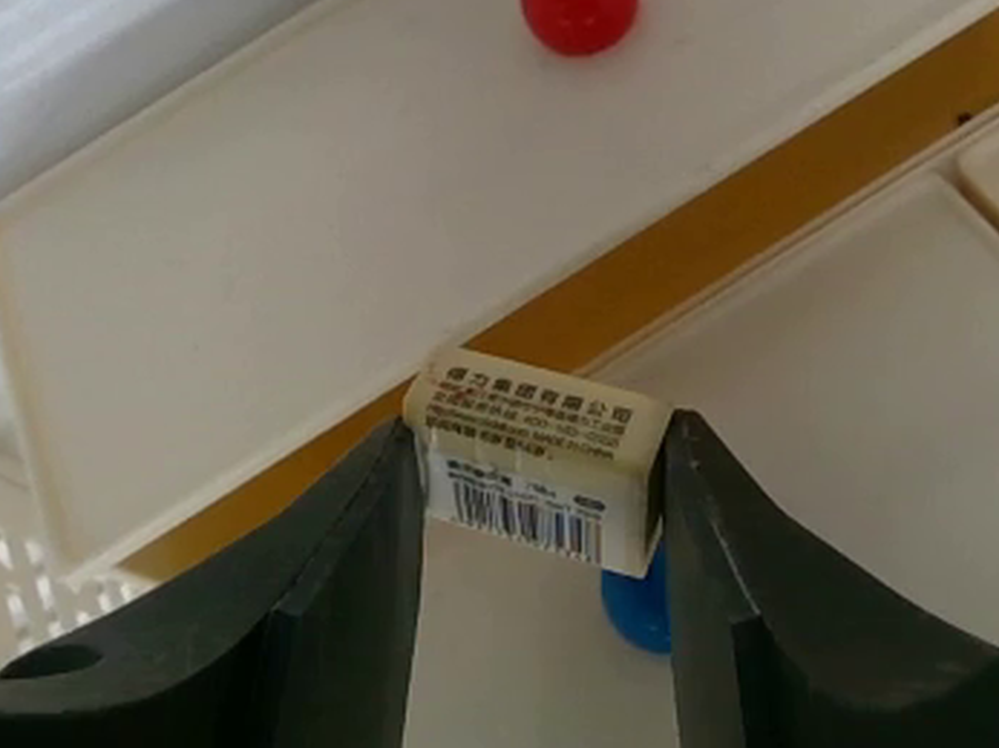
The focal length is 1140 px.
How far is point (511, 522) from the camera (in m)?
0.142
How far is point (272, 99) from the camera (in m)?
0.194
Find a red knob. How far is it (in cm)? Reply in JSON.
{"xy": [582, 1], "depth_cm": 17.7}
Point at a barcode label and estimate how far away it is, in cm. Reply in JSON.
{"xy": [542, 525], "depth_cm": 14.1}
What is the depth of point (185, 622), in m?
0.083
